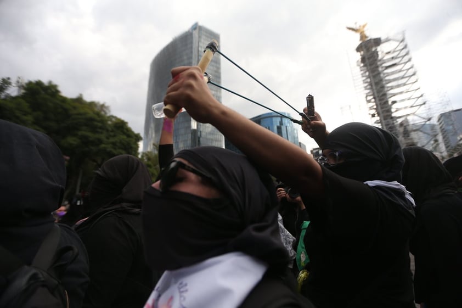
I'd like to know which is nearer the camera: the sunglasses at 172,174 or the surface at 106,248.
The sunglasses at 172,174 is closest.
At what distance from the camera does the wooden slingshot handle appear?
Roughly 63.7 cm from the viewpoint.
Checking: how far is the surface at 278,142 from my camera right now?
The depth is 55.4 cm.
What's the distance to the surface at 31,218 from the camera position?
I'd say 63.0 cm.
